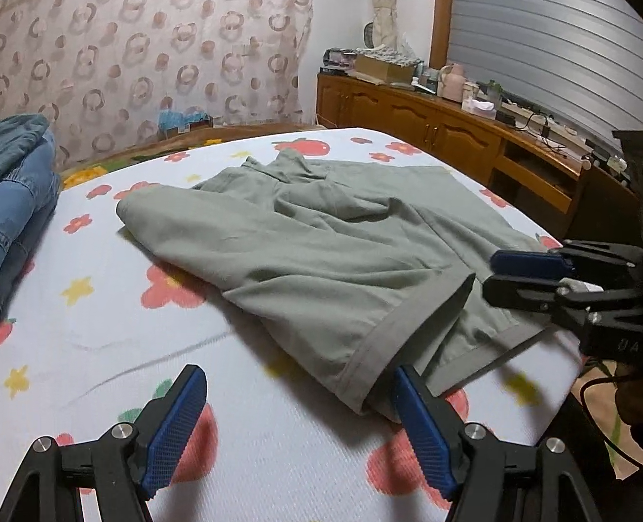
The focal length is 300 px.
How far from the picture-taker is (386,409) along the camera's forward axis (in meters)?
0.119

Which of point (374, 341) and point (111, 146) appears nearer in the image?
point (374, 341)

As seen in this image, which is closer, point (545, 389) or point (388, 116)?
point (545, 389)

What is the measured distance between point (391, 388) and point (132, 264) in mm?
190

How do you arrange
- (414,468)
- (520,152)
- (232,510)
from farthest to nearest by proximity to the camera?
(520,152)
(414,468)
(232,510)

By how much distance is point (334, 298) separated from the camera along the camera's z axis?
14.4 centimetres

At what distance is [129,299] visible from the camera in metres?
0.165

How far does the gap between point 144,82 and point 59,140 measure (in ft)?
2.133

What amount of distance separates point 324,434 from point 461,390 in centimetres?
7.7

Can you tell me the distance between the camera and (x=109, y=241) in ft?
0.692

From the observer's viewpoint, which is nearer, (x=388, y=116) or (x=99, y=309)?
(x=99, y=309)

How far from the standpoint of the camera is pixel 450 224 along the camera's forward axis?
0.788 ft

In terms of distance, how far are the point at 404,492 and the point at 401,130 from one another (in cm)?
168.3

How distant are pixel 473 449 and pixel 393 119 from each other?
1.745m

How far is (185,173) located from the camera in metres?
0.316

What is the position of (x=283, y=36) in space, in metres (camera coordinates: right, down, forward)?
(-0.223, -1.553, 1.664)

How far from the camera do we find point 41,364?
116 mm

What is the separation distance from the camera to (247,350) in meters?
0.149

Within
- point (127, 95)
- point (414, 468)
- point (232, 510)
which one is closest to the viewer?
point (232, 510)

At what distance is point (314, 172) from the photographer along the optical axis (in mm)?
307

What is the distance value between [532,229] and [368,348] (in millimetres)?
303

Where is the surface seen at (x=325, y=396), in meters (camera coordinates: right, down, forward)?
(0.003, 0.063, 0.133)

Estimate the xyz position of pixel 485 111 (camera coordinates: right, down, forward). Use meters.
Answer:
(0.784, -0.727, 1.173)
